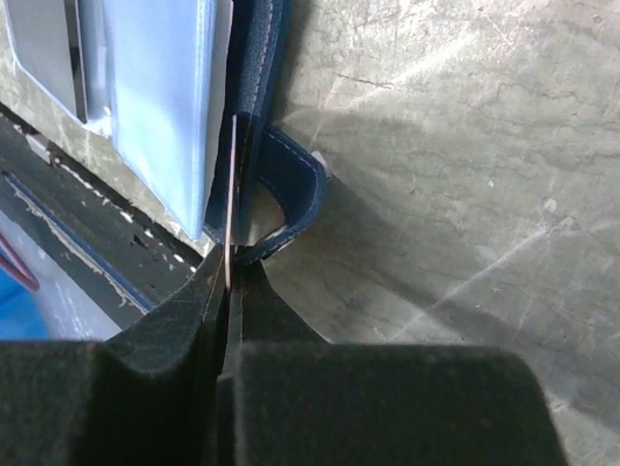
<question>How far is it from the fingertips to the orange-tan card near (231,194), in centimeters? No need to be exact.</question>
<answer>It's 2 cm.</answer>
